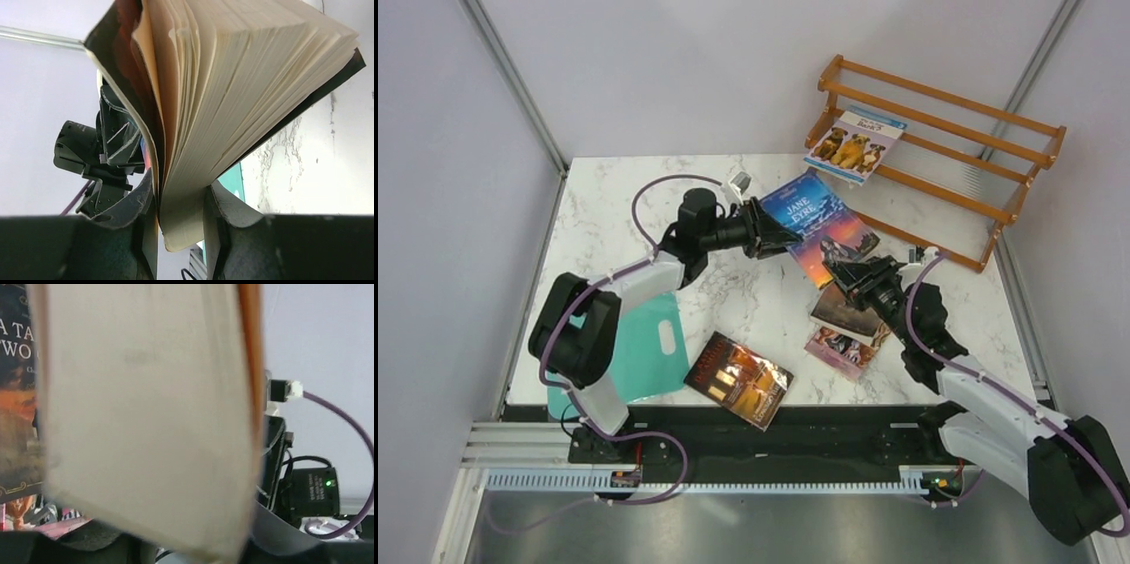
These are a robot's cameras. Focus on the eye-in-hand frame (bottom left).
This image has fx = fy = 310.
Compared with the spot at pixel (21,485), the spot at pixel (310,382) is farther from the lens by 391 mm.
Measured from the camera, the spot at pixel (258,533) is 73 mm away.
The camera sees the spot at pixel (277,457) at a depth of 279 mm.
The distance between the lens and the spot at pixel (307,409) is 715 mm.
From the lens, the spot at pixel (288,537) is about 69 mm away.
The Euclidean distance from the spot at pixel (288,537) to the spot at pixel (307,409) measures 697 mm.
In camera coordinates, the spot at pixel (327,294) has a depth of 583 mm.
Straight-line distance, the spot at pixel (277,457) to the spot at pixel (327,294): 448 mm.
